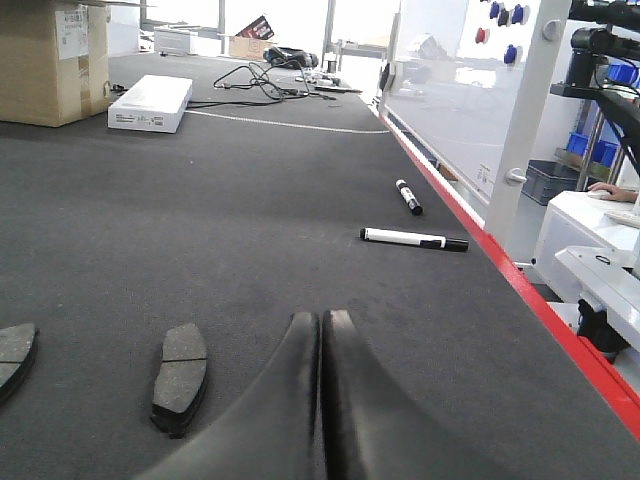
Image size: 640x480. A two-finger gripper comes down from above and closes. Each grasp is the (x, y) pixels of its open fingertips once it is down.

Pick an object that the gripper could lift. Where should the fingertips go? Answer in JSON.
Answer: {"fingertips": [[145, 375], [221, 374]]}

